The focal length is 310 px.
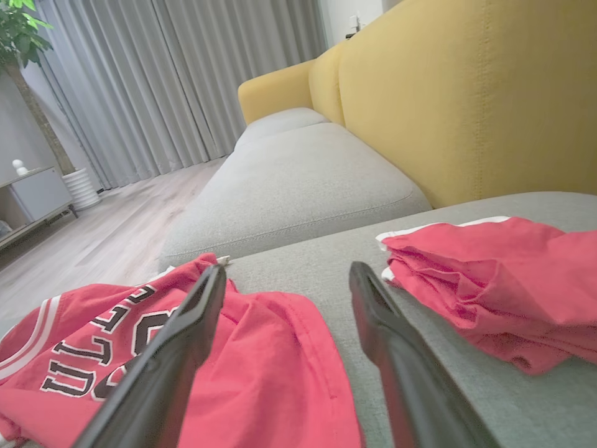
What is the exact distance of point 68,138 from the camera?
326.3 centimetres

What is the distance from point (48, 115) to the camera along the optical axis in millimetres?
3059

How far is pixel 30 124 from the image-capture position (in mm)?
2820

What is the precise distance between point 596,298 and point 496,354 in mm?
60

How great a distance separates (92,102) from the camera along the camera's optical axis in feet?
10.779

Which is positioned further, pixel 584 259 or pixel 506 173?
pixel 506 173

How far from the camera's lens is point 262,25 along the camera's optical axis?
3167 mm

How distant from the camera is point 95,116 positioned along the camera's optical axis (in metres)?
3.336

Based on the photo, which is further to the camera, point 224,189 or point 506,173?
point 224,189

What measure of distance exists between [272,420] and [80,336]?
210mm

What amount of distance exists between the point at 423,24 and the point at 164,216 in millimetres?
1849

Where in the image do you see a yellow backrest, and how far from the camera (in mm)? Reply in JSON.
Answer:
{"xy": [507, 93], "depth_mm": 469}

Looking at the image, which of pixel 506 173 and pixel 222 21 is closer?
pixel 506 173

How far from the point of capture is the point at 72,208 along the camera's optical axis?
2688 mm

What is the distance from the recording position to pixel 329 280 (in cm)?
30.4

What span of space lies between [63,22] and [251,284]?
4.095 m

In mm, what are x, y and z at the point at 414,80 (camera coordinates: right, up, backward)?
(232, 288, -649)

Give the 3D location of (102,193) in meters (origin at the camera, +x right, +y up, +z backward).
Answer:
(-2.273, 0.361, -3.471)

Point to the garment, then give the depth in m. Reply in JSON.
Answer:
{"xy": [258, 361], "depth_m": 0.201}
